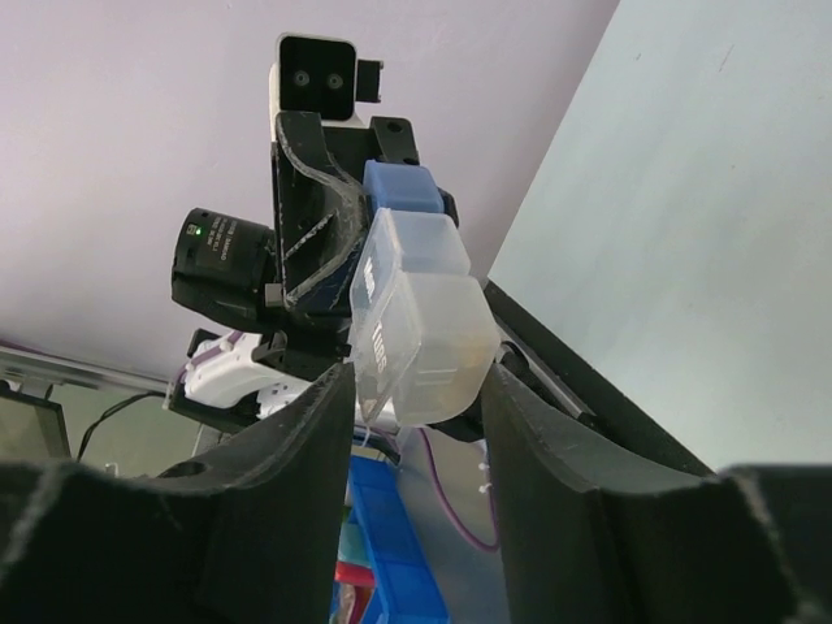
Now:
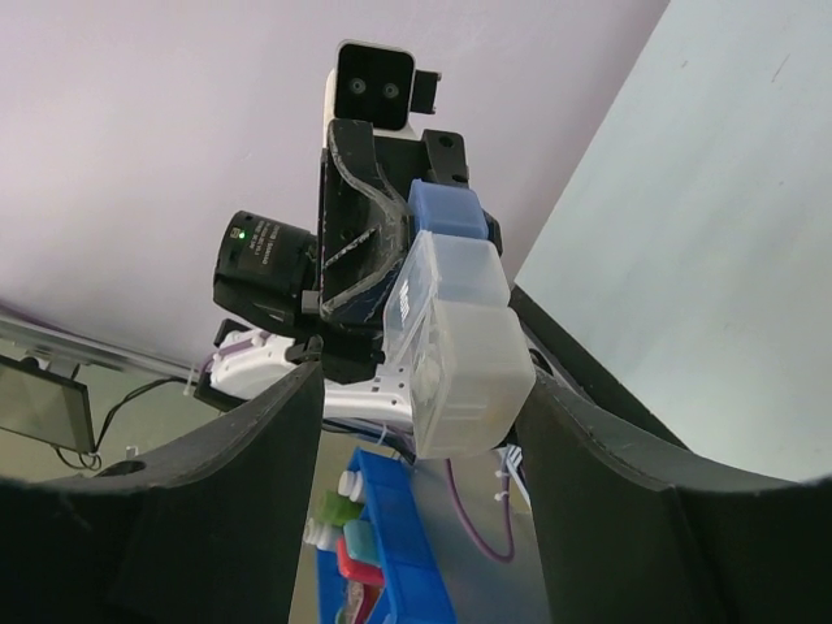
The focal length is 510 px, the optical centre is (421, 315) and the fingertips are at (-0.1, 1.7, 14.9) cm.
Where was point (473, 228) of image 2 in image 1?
[429, 202]
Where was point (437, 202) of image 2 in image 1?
[392, 180]
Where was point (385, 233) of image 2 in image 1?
[343, 216]
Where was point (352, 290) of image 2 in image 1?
[316, 276]
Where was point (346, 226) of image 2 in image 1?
[303, 217]
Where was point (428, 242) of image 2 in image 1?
[387, 218]
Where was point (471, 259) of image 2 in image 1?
[430, 232]
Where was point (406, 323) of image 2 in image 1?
[372, 299]
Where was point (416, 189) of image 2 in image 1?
[370, 169]
